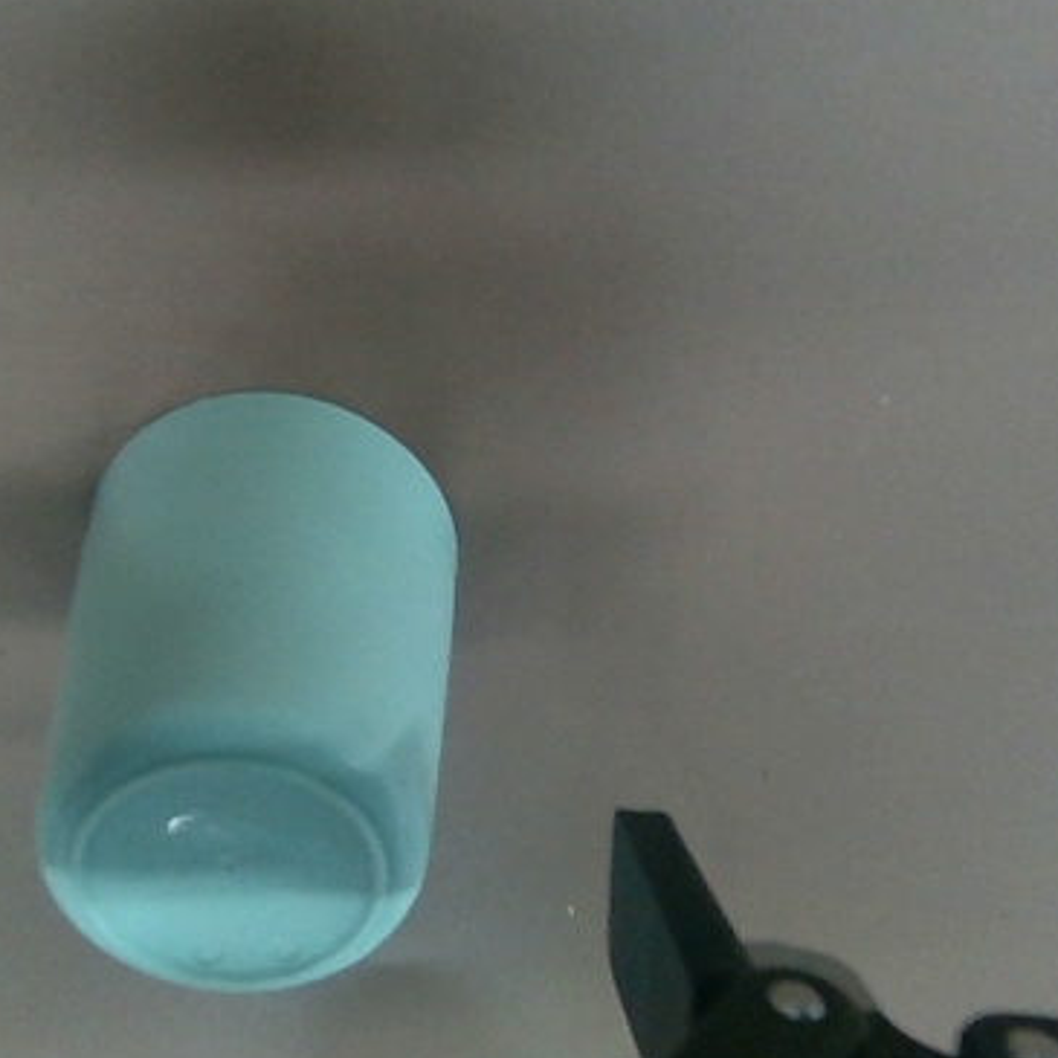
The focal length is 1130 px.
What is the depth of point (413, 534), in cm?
20.3
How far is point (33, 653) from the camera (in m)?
0.242
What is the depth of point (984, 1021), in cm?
10.2
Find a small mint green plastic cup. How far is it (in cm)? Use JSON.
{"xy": [247, 729], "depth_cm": 14.7}
